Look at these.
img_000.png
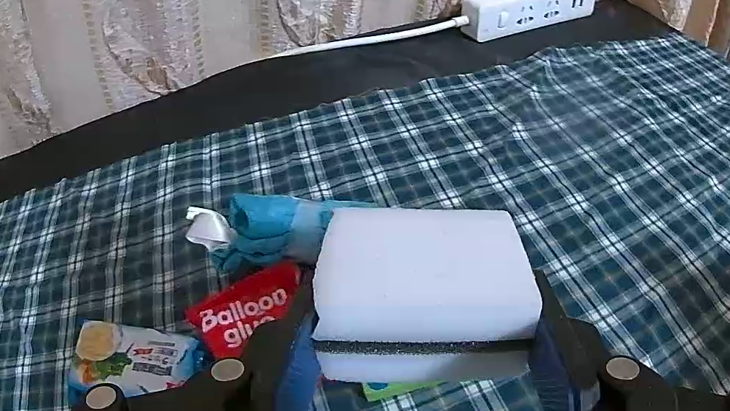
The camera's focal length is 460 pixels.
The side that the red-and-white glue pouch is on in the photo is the left.
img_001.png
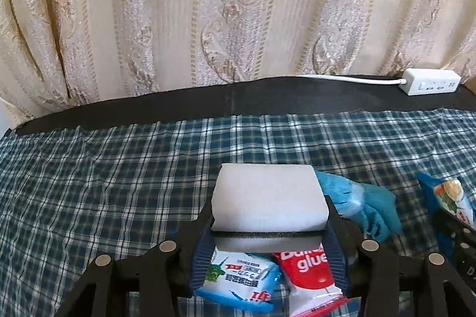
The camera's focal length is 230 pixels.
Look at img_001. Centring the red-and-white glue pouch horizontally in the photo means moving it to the left.
